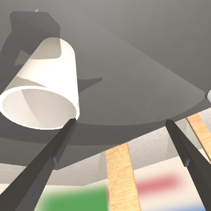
A string stretched from pixel (199, 114) to the cup at (47, 76) would measure 2440mm.
Between pixel (51, 130) and pixel (195, 128), the distance is 1318mm.
Looking at the cup at (47, 76) and pixel (203, 34), the one further back is pixel (203, 34).
Pixel (155, 125) and pixel (203, 34) sit about 277mm from each other.
Of pixel (51, 130) and pixel (199, 114), the lower depth value goes to pixel (51, 130).
From the lens, pixel (155, 125) is about 401mm away.
